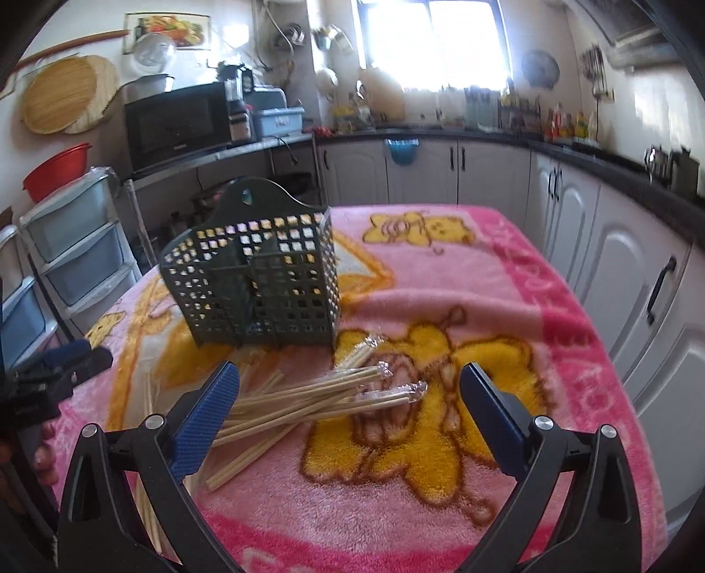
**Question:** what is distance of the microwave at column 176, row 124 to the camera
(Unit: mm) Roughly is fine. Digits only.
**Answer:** 646

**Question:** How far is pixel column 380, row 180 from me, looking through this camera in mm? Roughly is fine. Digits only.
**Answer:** 1497

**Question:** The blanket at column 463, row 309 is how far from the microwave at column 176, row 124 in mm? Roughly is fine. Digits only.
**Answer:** 989

